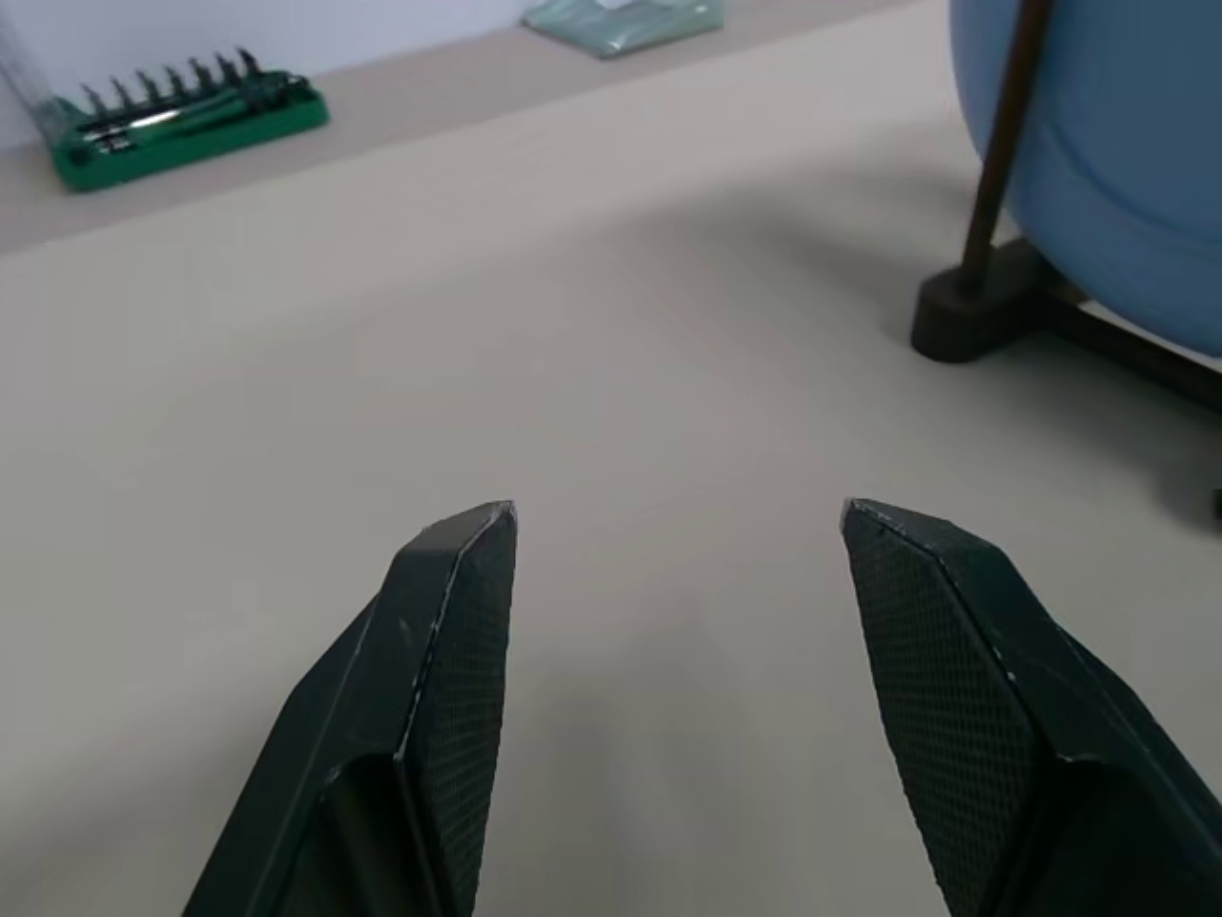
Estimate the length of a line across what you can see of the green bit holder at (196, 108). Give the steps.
Actual size ~ 15.2 cm
Endpoints: (49, 150), (303, 78)
Size in pixels = sqrt((303 - 49)**2 + (150 - 78)**2) = 264 px
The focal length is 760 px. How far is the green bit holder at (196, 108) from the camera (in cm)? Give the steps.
Distance from the camera = focal length * actual size / size in pixels = 760 * 15.2 / 264 = 43.8 cm
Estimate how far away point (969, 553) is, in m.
0.076
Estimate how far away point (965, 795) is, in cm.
6.9
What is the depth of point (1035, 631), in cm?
6.7
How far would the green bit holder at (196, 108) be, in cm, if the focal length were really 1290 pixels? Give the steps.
Distance from the camera = focal length * actual size / size in pixels = 1290 * 15.2 / 264 = 74.3 cm
